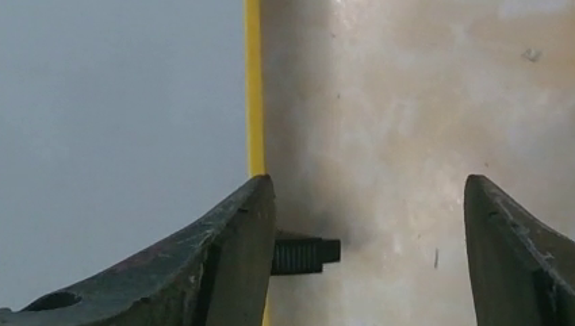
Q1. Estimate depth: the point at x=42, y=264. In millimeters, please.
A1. It's 212 mm away.

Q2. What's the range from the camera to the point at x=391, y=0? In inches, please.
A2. About 8.6 in from the camera.

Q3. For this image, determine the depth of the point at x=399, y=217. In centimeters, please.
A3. It's 22.6 cm away.

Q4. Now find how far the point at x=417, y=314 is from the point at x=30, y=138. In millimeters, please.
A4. 150 mm or so.

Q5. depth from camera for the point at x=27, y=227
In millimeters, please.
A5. Its depth is about 210 mm.

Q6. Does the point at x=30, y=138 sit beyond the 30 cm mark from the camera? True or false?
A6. false

